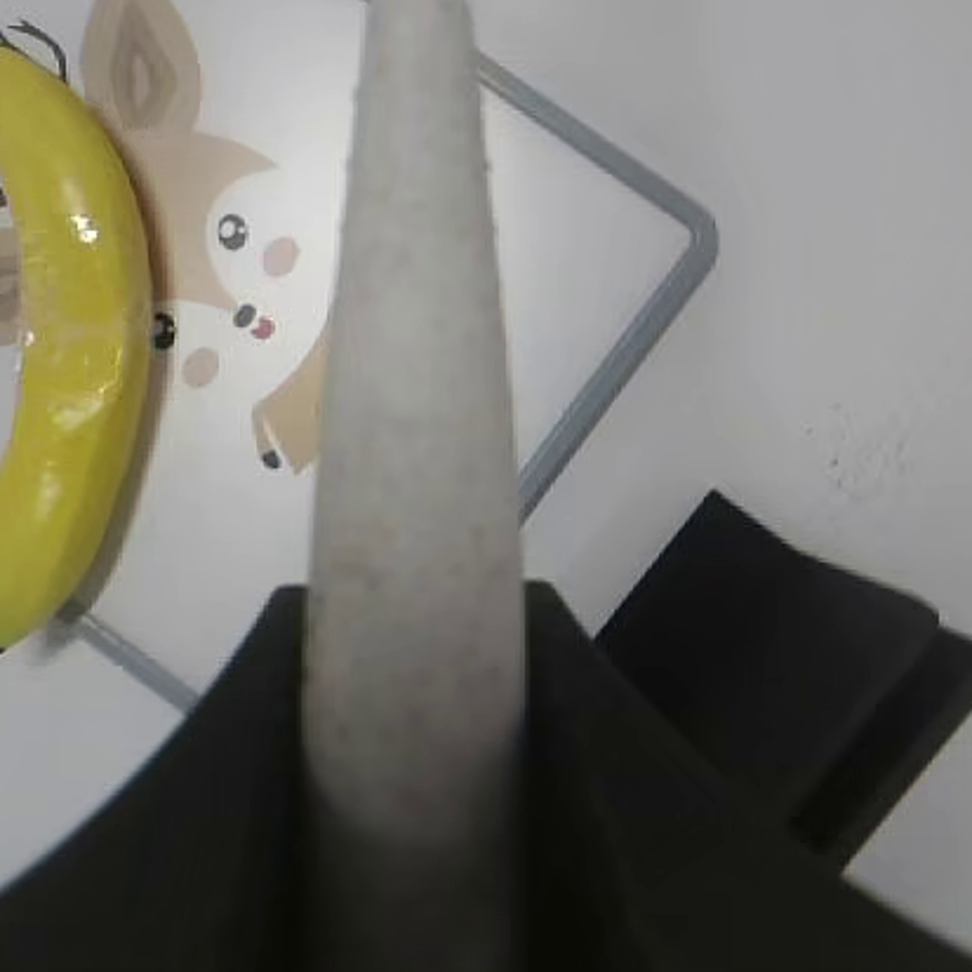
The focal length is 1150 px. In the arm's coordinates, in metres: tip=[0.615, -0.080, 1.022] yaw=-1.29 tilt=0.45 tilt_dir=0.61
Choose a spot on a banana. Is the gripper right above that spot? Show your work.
Banana: at (85, 267)
Where the gripper would land: (416, 677)
Offset right in the image ≈ -0.123 m
Offset up in the image ≈ 0.074 m
Image right, in the arm's axes = (cos(yaw), sin(yaw)) = (cos(-1.29), sin(-1.29)) = (0.277, -0.961)
Image up, in the arm's axes = (-sin(yaw), cos(yaw)) = (0.961, 0.277)
Move = offset right × image right + offset up × image up = -0.123 × (0.277, -0.961) + 0.074 × (0.961, 0.277) = (0.037, 0.139) m
Goal = tip + move = (0.615, -0.080) + (0.037, 0.139) = (0.652, 0.059) m
Length of the move = √(0.037² + 0.139²) = 0.144 m
Lined up (within 0.02 m)? 0.144 ≥ 0.02, so no
